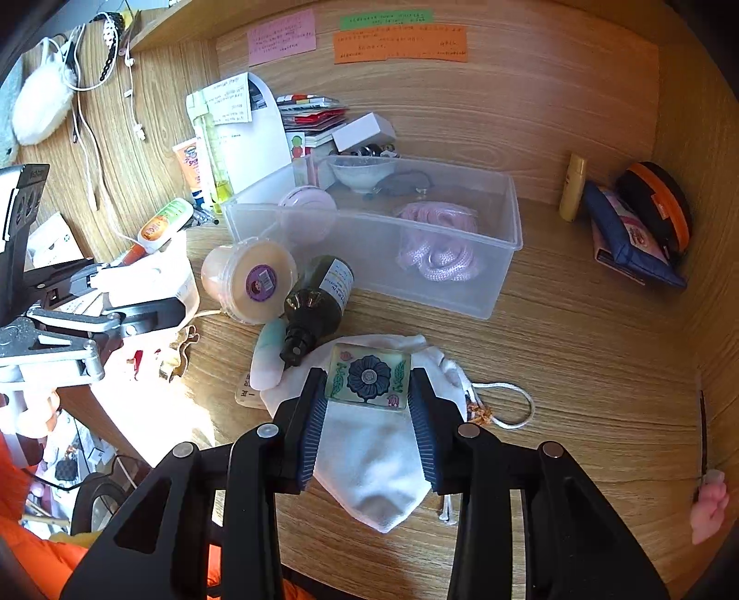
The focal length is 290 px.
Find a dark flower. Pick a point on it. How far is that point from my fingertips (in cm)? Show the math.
Where the fingertips would meet: pixel (367, 385), depth ~ 12.9 cm
Dark flower: pixel (368, 380), depth ~ 11.4 cm
Ahead = object depth - fingertip depth = 11.4 - 12.9 = -1.5 cm
Right of the fingertips ~ 0.0 cm
Down from the fingertips ~ -0.7 cm
Distance = sqrt(ahead**2 + right**2 + down**2) = sqrt((-1.5)**2 + 0.0**2 + (-0.7)**2) = 1.7 cm
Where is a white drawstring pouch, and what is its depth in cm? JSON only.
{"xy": [368, 463], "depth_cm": 11.8}
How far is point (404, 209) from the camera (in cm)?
29.5
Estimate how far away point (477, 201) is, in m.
0.290
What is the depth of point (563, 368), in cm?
17.1
